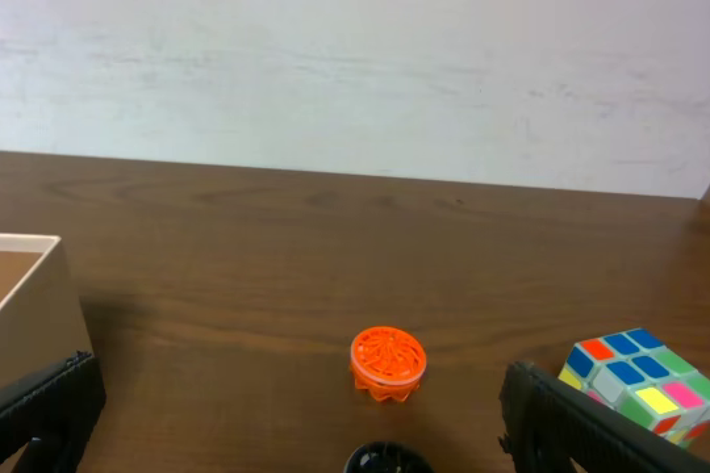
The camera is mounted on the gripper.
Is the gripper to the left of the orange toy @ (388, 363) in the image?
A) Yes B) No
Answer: A
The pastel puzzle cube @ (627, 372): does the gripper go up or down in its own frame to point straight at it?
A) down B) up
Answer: A
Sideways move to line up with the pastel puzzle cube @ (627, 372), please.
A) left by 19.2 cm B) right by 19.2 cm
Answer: B
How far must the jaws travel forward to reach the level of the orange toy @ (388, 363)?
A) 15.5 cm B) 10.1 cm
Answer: A
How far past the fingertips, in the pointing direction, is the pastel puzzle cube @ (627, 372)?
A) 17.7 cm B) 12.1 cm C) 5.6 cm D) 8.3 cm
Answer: B
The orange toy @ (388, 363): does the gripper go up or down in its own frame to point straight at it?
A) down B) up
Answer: A
